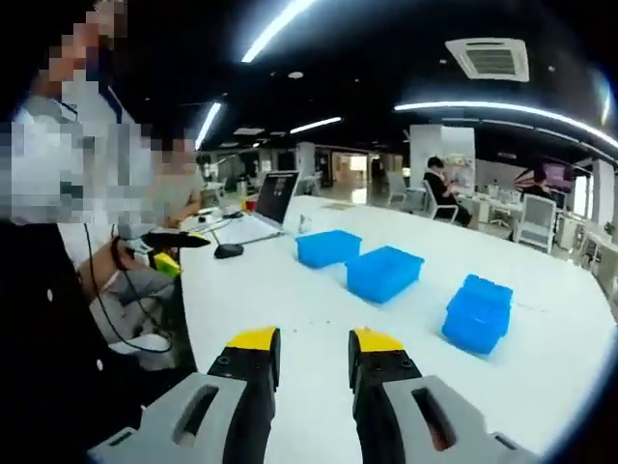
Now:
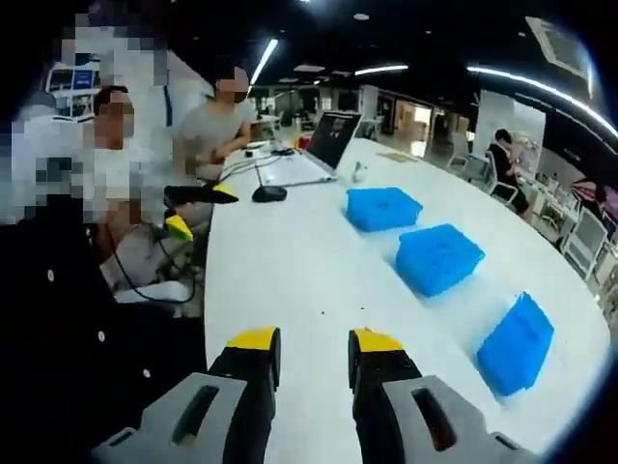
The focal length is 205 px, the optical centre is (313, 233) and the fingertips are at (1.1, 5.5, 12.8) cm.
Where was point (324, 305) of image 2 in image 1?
[295, 325]
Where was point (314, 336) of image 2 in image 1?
[292, 350]
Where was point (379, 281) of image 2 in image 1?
[335, 301]
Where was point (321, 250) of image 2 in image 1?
[281, 287]
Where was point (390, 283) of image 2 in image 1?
[346, 300]
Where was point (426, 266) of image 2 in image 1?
[372, 280]
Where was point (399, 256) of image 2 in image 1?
[348, 279]
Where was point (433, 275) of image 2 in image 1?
[380, 285]
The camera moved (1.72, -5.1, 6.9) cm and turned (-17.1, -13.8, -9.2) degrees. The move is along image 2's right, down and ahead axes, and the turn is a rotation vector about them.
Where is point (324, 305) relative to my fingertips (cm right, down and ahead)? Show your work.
Same point in image 1: (295, 325)
Lens distortion: too large to triangulate
Depth by eye ≈ 28.5 cm
Right of the camera ≈ 1.7 cm
Down from the camera ≈ 10.5 cm
Offset = (right, down, depth) - fingertips = (1.7, 10.5, 28.5) - (1.1, 5.5, 12.8) = (0.6, 5.0, 15.7) cm
Between the fingers? no
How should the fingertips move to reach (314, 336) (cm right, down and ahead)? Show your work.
Same point in image 1: (292, 350)
Lens distortion: significant, but it mostly cancels in the depth
With the camera's turn undone = (292, 350) rotated by (17.1, 13.8, 9.2) degrees = (329, 278)
Parallax in y = 278 - 336 = -58 px
Pixels from centre = 278 - 233 = 45 px
Depth = (focal length × move down - pixels from centre × move ahead) / parallax = (205 × (-5.1) - 45 × 6.9) / (-58) = (-1045.5 - 310.5) / (-58) = -1356 / (-58) = 23.4 cm
Right of the camera ≈ 0.1 cm
Down from the camera ≈ 12.9 cm
Offset = (right, down, depth) - fingertips = (0.1, 12.9, 23.4) - (1.1, 5.5, 12.8) = (-1.0, 7.4, 10.6) cm
Between the fingers? no
